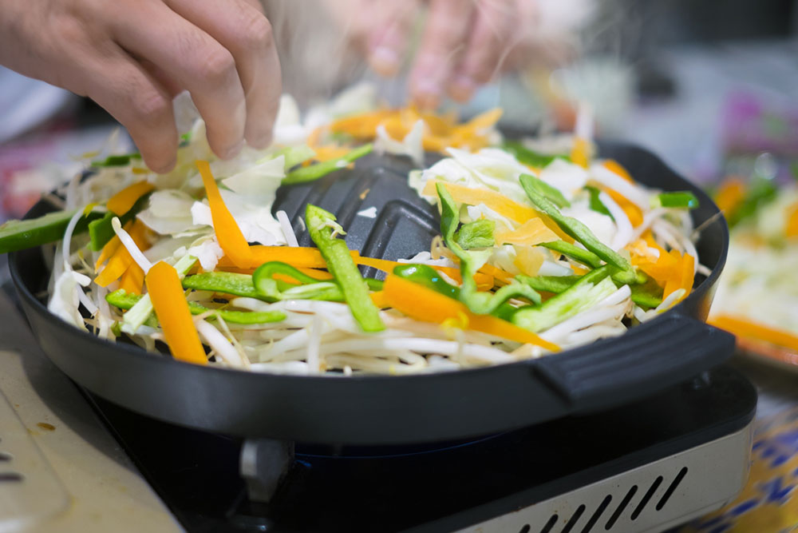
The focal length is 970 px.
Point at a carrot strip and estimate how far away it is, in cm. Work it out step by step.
Pixel: (451, 311)
Opposite edges: (384, 288), (558, 349)
Apparent span = √((558 - 384)² + (349 - 288)²) = 184 px
Physical span ≈ 7.5 cm
Depth = focal length × physical span / apparent span = 970 × 7.5 / 184 = 39.5 cm
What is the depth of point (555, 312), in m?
0.408
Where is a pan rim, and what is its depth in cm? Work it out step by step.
Pixel: (405, 377)
Opposite edges: (37, 310), (713, 282)
Apparent span = √((713 - 37)² + (310 - 282)²) = 677 px
Physical span ≈ 26.5 cm
Depth = focal length × physical span / apparent span = 970 × 26.5 / 677 = 38.0 cm
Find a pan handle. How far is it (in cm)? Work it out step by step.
Pixel: (636, 362)
Opposite edges: (550, 384), (733, 336)
Apparent span = √((733 - 550)² + (384 - 336)²) = 189 px
Physical span ≈ 7.0 cm
Depth = focal length × physical span / apparent span = 970 × 7.0 / 189 = 35.9 cm
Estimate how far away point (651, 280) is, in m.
0.458
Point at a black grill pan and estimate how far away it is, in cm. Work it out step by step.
Pixel: (395, 396)
Opposite edges: (60, 363), (724, 335)
Apparent span = √((724 - 60)² + (363 - 335)²) = 665 px
Physical span ≈ 25.0 cm
Depth = focal length × physical span / apparent span = 970 × 25.0 / 665 = 36.5 cm
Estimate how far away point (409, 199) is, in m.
0.476
